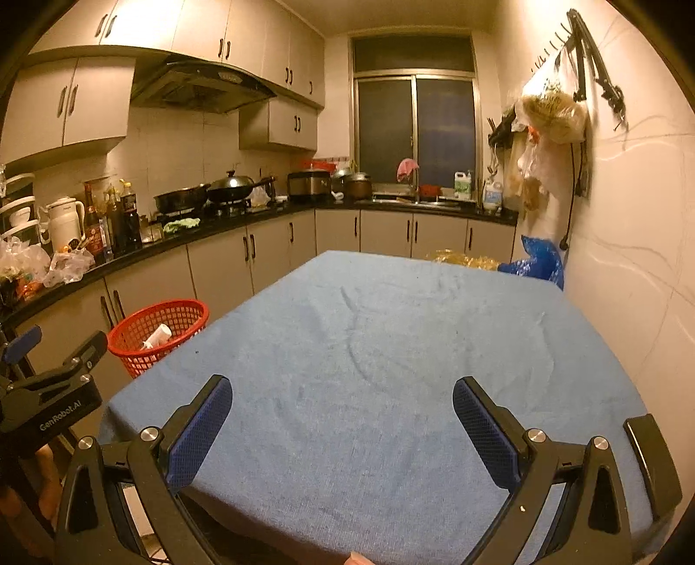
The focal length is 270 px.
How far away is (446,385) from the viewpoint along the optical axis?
0.278m

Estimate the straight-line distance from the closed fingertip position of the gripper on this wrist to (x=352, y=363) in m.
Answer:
0.196

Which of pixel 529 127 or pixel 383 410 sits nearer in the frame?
pixel 383 410

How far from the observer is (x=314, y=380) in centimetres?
29.2

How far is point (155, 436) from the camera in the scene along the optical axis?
0.195ft

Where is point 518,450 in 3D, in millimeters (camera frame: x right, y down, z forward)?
(52, 44, 57)

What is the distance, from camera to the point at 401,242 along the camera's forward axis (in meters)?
1.749

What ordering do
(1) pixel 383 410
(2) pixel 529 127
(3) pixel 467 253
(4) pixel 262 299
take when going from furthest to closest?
1. (3) pixel 467 253
2. (2) pixel 529 127
3. (4) pixel 262 299
4. (1) pixel 383 410

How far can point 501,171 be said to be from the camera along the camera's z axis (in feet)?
5.093

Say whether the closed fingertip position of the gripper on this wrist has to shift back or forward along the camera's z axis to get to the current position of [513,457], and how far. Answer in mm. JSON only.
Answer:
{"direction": "back", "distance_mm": 72}

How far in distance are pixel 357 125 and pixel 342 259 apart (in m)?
1.993

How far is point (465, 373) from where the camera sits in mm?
293

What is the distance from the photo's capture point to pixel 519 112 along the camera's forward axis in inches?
23.13

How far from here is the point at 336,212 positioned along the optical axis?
6.030 feet

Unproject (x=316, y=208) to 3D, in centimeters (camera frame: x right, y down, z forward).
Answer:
(-19.0, -67.2, 187.2)

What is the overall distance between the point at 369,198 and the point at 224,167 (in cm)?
118.6

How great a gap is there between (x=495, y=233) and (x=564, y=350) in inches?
55.88

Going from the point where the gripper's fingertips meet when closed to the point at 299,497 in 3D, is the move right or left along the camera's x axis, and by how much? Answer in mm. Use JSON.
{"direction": "left", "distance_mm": 34}

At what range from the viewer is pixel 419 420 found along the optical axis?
23.4 cm

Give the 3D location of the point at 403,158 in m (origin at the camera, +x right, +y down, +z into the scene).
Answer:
(0.532, -1.232, 2.053)

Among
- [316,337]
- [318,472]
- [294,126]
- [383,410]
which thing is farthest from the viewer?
[294,126]

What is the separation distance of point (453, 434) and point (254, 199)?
1.881 metres

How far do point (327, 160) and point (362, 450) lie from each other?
8.099 feet

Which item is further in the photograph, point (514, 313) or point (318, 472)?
point (514, 313)

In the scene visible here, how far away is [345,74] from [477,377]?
2.643 m

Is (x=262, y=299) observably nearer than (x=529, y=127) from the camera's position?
Yes

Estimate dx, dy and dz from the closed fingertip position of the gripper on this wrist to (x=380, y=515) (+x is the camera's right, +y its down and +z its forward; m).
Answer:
(0.027, 0.120, 0.016)
